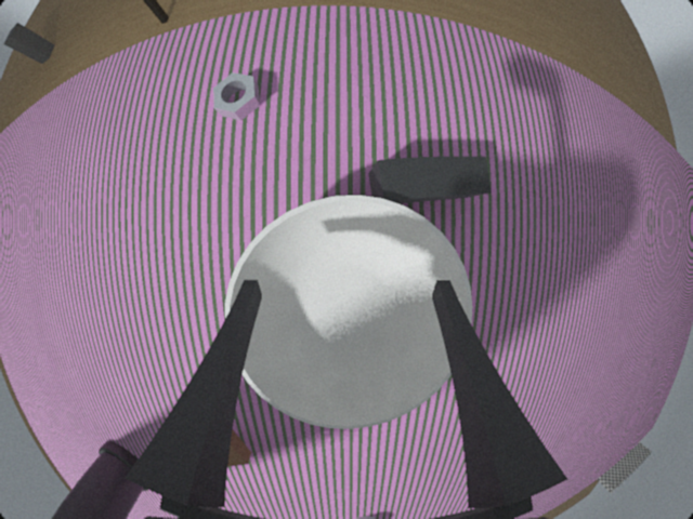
Depth comparison of the block @ [429, 178] and the bowl @ [348, 310]: the farther is the bowl.
Depth comparison of point [231, 107] and point [209, 291]: the farther is point [209, 291].
Depth comparison of point [495, 276] and the nut @ [230, 90]: the farther is point [495, 276].
The camera's distance to point [67, 249] comes out to 0.17 m.
Looking through the camera, point [526, 281] is about 0.21 m away.
